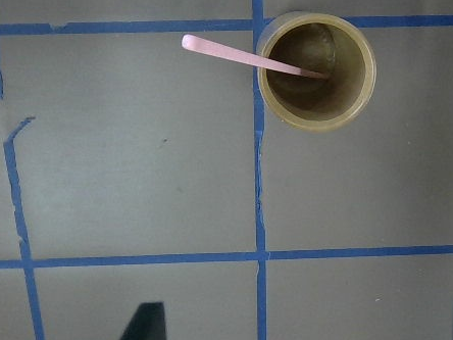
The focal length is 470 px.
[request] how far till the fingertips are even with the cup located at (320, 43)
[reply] The cup located at (320, 43) is 0.282m ahead.
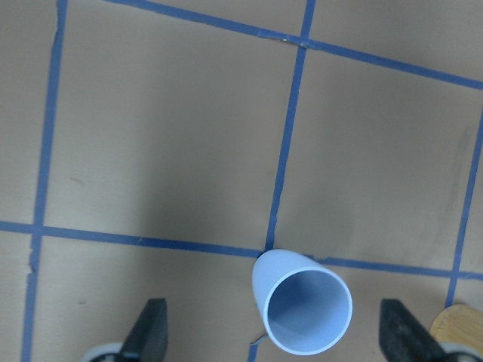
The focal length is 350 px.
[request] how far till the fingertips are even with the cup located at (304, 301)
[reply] The cup located at (304, 301) is 0.203m ahead.
